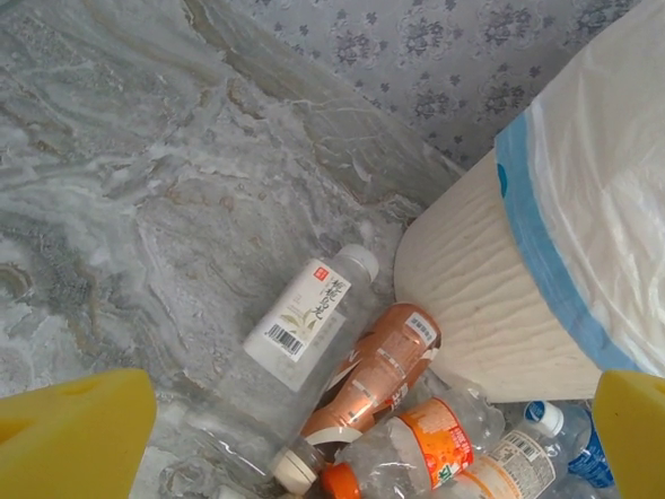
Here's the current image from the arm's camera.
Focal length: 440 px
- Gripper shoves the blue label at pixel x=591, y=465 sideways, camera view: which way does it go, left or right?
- Right.
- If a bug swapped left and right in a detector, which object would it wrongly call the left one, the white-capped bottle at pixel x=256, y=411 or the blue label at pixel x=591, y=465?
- The blue label.
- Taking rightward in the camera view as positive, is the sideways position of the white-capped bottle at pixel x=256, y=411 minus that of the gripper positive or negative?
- Negative.
